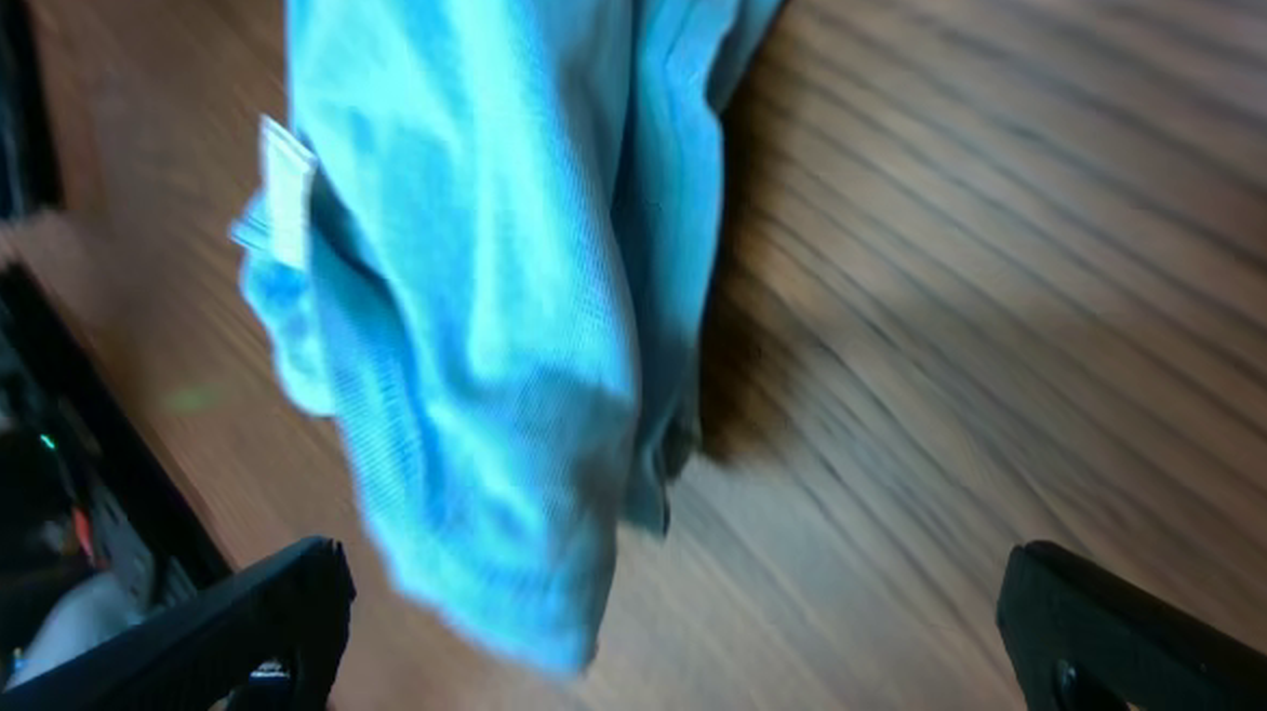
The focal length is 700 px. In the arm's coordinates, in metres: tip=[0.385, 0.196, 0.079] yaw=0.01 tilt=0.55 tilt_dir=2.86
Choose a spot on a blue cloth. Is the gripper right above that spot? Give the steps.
Blue cloth: pixel (515, 61)
Going straight down, the gripper lands at: (865, 378)
Error right in the image ≈ -0.056 m
Error up in the image ≈ 0.071 m
Image right, in the arm's axes = (cos(yaw), sin(yaw)) = (cos(0.01), sin(0.01)) = (1.000, 0.010)
Image up, in the arm's axes = (-sin(yaw), cos(yaw)) = (-0.010, 1.000)
Move = error right × image right + error up × image up = -0.056 × (1.000, 0.010) + 0.071 × (-0.010, 1.000) = (-0.057, 0.070) m
New position = tip + move = (0.385, 0.196) + (-0.057, 0.070) = (0.328, 0.266) m
Distance to move = √((-0.057)² + 0.070²) = 0.090 m
Lined up (within 0.02 m)? 0.090 ≥ 0.02, so no
